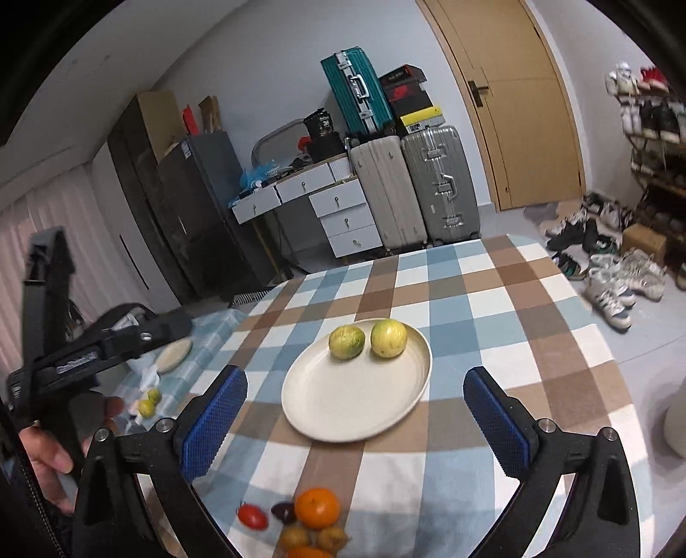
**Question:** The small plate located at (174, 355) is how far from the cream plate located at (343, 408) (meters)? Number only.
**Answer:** 0.84

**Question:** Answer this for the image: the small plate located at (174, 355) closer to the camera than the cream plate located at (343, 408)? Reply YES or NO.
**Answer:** NO

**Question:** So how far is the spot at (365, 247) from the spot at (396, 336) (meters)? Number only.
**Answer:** 1.82

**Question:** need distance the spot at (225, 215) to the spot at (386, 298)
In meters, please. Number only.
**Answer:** 2.02

